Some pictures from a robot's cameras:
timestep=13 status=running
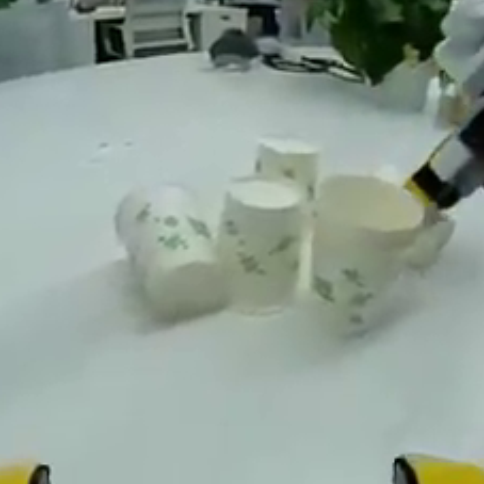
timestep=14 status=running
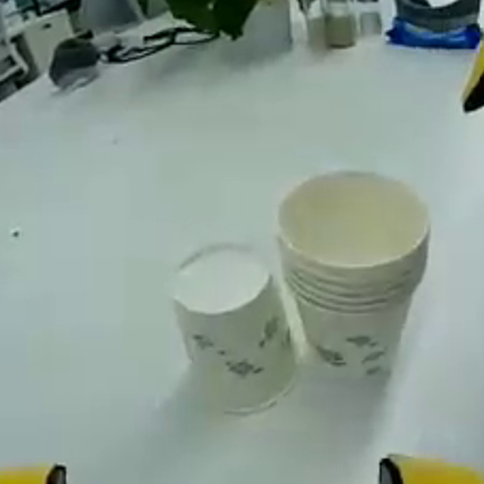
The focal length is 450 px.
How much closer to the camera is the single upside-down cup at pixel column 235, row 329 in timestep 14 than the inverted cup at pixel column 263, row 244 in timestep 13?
3.1in
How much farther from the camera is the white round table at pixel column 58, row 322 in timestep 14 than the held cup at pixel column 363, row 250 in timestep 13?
3.8in
